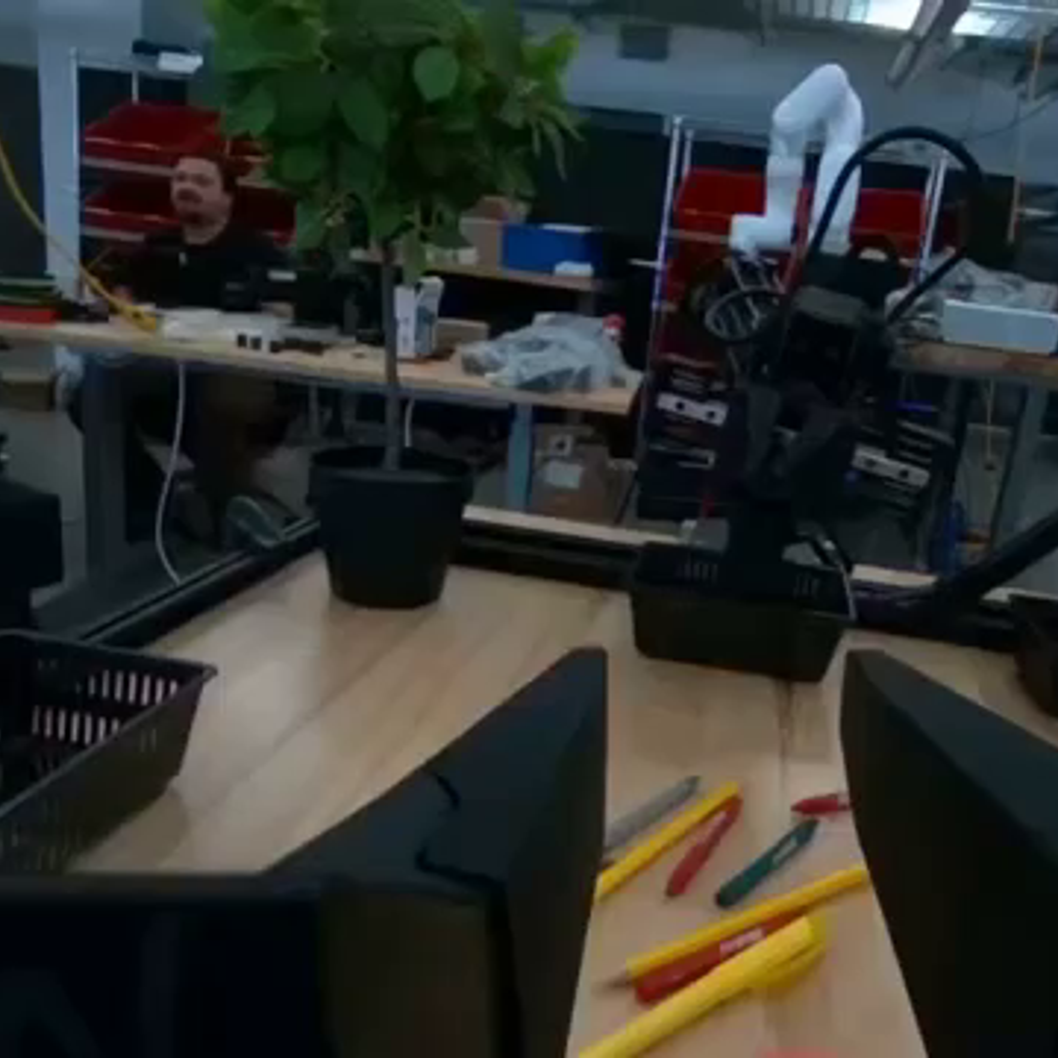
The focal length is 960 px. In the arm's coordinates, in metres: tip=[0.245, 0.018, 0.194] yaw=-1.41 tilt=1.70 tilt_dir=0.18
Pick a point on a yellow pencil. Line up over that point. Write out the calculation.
Yellow pencil: at (659, 841)
Spot straight below the gripper: below the picture
Error right in the picture ≈ 0.017 m
Error up in the picture ≈ 0.294 m
Picture right, in the arm's axes = (cos(yaw), sin(yaw)) = (cos(-1.41), sin(-1.41)) = (0.160, -0.987)
Picture up, in the arm's axes = (-sin(yaw), cos(yaw)) = (0.987, 0.160)
Move = error right × picture right + error up × picture up = 0.017 × (0.160, -0.987) + 0.294 × (0.987, 0.160) = (0.293, 0.030) m
Target = tip + move = (0.245, 0.018) + (0.293, 0.030) = (0.538, 0.048) m
Distance to move = √(0.293² + 0.030²) = 0.295 m
Lined up already (within 0.02 m)? 0.295 ≥ 0.02, so no
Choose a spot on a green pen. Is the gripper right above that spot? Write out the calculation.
Green pen: at (771, 862)
Spot straight below the gripper: below the picture
Error right in the picture ≈ 0.068 m
Error up in the picture ≈ 0.291 m
Picture right, in the arm's axes = (cos(yaw), sin(yaw)) = (cos(-1.41), sin(-1.41)) = (0.160, -0.987)
Picture up, in the arm's axes = (-sin(yaw), cos(yaw)) = (0.987, 0.160)
Move = error right × picture right + error up × picture up = 0.068 × (0.160, -0.987) + 0.291 × (0.987, 0.160) = (0.298, -0.021) m
Target = tip + move = (0.245, 0.018) + (0.298, -0.021) = (0.543, -0.003) m
Distance to move = √(0.298² + (-0.021)²) = 0.299 m
Lined up (within 0.02 m)? 0.299 ≥ 0.02, so no
